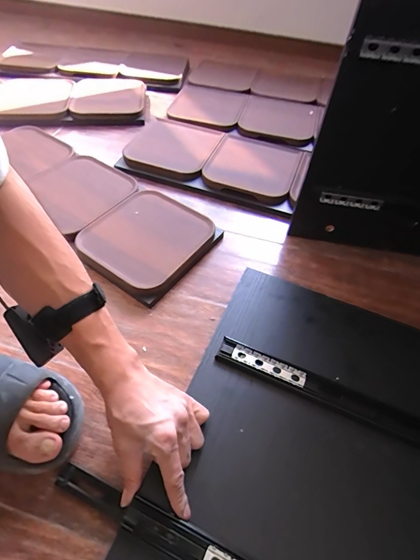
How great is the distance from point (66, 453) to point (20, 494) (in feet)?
0.207

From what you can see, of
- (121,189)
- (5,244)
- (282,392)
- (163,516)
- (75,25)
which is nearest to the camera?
(5,244)

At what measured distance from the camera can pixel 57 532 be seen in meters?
0.349

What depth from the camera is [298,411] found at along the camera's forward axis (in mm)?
412

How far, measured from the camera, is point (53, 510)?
361mm

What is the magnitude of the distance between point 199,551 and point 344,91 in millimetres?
640

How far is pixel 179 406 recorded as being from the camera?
1.166 ft

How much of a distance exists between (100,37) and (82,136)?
60.9 cm

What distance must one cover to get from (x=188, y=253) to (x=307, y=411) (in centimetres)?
30.4

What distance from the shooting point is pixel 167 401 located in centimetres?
35.4

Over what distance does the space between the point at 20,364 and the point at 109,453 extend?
0.157 m

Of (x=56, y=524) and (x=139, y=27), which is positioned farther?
(x=139, y=27)

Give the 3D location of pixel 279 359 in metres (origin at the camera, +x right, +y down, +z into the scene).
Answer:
(0.094, 0.108, 0.439)

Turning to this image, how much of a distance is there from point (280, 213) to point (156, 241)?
259 mm

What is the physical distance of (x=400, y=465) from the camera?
0.374m

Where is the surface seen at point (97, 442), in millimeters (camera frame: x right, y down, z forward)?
(-140, 202, 403)

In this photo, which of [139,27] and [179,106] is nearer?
[179,106]

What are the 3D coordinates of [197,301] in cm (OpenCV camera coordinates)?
(-2.1, 3.5, 53.6)

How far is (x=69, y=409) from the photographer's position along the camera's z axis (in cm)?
40.3

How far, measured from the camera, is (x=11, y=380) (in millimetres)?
386

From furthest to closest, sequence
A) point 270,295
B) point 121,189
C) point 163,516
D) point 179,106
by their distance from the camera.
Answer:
point 179,106
point 121,189
point 270,295
point 163,516

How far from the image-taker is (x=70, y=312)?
1.089 ft

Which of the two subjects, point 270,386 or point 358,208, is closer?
point 270,386
